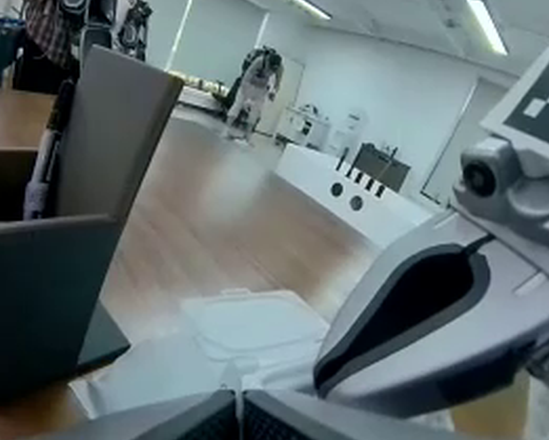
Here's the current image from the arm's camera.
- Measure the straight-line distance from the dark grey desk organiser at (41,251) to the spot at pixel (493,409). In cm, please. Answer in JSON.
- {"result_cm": 41}
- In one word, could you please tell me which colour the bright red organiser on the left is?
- Grey.
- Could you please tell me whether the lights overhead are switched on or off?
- The lights overhead are switched on.
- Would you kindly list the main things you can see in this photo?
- I can see a desk organiser with a marker in it, a pale pack with a lid, parts of robotic equipment, a wooden surface and a room with ceiling lights.
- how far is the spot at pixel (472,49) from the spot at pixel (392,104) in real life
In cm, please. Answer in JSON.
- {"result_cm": 140}
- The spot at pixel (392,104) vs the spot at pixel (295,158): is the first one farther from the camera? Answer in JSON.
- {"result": true}
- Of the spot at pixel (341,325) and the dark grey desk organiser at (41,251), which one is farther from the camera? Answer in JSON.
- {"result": "spot at pixel (341,325)"}
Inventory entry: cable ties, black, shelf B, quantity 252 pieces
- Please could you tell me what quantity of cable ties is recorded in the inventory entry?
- The entry records 252 pieces of cable ties.
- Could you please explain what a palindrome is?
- A palindrome is a word or phrase that reads the same forwards and backwards, such as "level".
